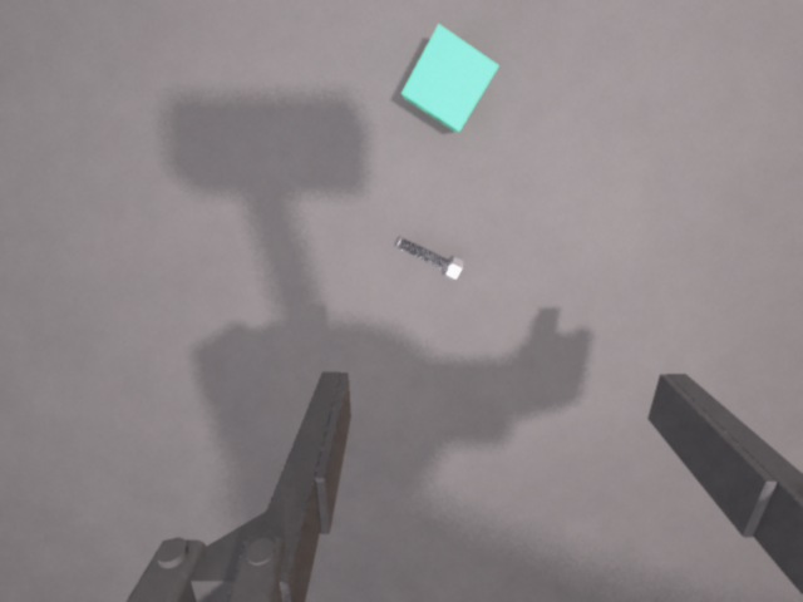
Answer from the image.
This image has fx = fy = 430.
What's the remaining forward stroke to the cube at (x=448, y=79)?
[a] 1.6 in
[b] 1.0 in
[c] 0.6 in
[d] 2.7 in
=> d
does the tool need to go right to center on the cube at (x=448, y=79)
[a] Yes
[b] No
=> b
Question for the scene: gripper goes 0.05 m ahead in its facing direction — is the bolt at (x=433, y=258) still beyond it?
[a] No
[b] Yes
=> b
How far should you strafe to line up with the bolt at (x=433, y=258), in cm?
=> 1.6 cm to the left
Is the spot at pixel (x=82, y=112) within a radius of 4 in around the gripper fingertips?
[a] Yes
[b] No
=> b
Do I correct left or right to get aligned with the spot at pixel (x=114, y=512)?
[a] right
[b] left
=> b
